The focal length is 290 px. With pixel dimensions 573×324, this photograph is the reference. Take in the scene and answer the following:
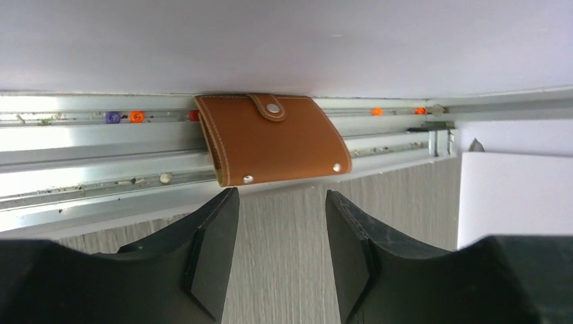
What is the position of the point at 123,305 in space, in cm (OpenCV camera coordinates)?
(-2.8, 2.4, 4.9)

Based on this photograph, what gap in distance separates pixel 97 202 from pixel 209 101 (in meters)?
0.095

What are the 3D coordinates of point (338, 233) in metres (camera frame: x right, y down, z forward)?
(0.020, 0.027, 0.109)

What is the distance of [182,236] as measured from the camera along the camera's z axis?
87 mm

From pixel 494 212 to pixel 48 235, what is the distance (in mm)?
435

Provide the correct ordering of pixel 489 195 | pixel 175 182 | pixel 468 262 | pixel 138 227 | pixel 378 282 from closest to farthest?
pixel 468 262 < pixel 378 282 < pixel 138 227 < pixel 175 182 < pixel 489 195

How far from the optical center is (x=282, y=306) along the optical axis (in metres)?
0.224

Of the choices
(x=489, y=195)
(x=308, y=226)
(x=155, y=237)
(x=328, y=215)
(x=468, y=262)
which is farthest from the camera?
(x=489, y=195)

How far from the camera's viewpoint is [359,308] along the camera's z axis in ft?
0.266

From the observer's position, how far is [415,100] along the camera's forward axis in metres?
0.369

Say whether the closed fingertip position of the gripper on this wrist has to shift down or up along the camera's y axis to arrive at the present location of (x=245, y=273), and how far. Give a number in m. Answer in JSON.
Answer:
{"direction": "down", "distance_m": 0.059}

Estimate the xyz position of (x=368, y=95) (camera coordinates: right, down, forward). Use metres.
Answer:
(0.086, -0.070, 0.304)

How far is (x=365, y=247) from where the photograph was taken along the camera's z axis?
0.077 metres

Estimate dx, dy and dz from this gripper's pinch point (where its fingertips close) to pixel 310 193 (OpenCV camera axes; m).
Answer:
(0.022, 0.006, 0.079)

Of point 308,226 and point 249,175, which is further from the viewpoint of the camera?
point 308,226

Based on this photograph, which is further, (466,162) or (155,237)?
(466,162)

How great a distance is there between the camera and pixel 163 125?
209 millimetres

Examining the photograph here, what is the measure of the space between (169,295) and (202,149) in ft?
0.540

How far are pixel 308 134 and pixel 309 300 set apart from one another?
13.5 cm

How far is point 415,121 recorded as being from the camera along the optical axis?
14.84 inches

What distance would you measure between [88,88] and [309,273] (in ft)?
0.659

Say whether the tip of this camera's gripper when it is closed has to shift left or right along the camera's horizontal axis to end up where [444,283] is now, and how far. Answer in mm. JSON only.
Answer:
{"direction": "right", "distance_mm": 27}

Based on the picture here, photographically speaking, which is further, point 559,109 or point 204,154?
point 559,109

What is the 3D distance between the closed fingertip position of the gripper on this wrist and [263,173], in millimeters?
42

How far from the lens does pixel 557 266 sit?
32mm

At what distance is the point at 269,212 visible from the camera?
20.9 centimetres

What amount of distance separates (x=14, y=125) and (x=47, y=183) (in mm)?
44
